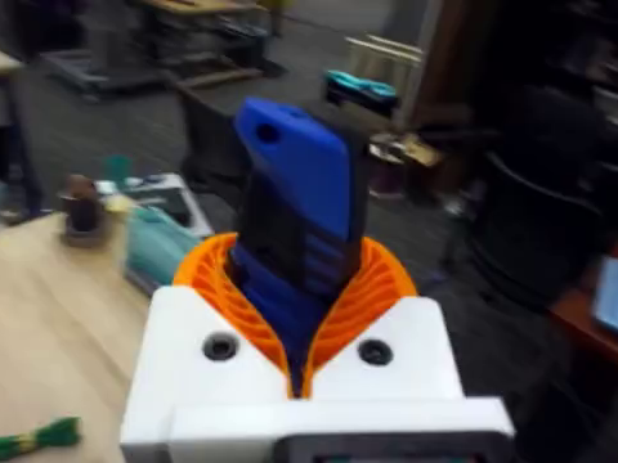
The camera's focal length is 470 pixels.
> Compute the depth of the vegetable seen at column 34, row 441 in camera coordinates. Tell me briefly.
Maybe 0.59 m.
> Which of point column 174, row 27 and the blue screwdriver seen at column 296, row 193 is at the front, depth-wise? Tell me briefly.
the blue screwdriver seen at column 296, row 193
> I'd like the distance from the camera to point column 398, row 197. Answer in a sentence.
It's about 3.39 m away.
> How far is it from the blue screwdriver seen at column 296, row 193 over to the vegetable seen at column 34, row 441? Tell me briefly.
Roughly 0.62 m in a straight line.
> How far does the camera sit from point column 173, row 113? Tell me briefly.
Close to 4.00 m.
> In this picture, how far from the camera is point column 106, row 296? Tell me briefly.
About 0.84 m.
> Any idea how far point column 106, row 296 is from point column 80, row 157? Answer in a sentence.
My estimate is 2.54 m.
